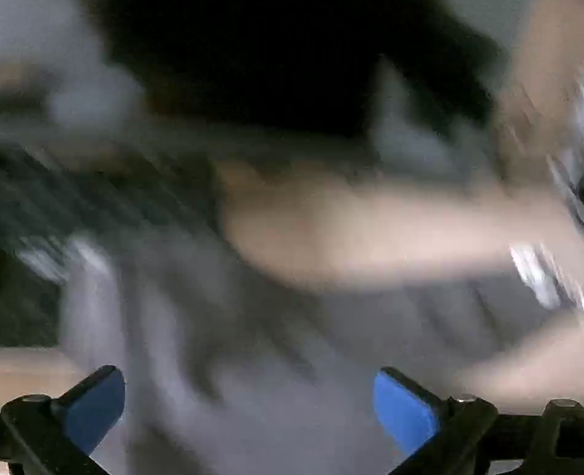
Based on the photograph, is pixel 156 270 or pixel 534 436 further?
pixel 156 270

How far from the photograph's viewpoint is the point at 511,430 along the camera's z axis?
85 mm

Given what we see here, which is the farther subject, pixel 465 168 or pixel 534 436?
pixel 465 168

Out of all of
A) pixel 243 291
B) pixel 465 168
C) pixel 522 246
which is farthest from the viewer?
pixel 522 246

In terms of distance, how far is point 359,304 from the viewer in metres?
0.326

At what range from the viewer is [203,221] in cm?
27.8

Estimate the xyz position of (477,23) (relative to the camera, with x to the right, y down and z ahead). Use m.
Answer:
(0.120, -0.136, 0.253)

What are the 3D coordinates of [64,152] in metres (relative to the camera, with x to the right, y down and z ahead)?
(-0.148, -0.058, 0.271)

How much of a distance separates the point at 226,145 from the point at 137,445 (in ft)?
0.570

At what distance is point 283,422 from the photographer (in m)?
0.219

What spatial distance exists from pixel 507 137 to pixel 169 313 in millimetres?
519

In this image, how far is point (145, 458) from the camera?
17.5cm

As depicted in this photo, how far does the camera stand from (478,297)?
0.373 metres

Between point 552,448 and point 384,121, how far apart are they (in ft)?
0.785

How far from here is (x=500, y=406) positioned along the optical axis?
28.3 centimetres

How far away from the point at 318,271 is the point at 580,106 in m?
0.511

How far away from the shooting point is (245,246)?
1.128 ft

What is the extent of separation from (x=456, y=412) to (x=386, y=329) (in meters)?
0.212

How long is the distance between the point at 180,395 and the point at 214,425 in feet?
0.072

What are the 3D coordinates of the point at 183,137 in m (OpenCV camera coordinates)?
(-0.063, -0.059, 0.258)

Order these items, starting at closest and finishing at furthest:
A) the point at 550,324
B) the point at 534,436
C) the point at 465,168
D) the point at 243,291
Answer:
1. the point at 534,436
2. the point at 243,291
3. the point at 465,168
4. the point at 550,324

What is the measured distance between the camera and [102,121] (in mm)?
239

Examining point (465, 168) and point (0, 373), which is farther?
point (465, 168)
